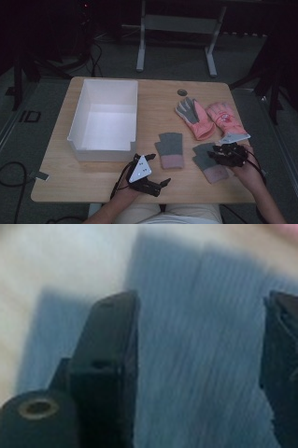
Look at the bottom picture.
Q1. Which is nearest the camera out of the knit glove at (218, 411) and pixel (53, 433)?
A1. pixel (53, 433)

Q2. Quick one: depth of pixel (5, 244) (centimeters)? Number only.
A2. 18.0

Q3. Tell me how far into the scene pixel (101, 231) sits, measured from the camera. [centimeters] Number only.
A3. 18.5

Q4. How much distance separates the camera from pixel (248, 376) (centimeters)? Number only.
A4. 16.1

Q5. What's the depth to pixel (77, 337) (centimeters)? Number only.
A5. 16.8

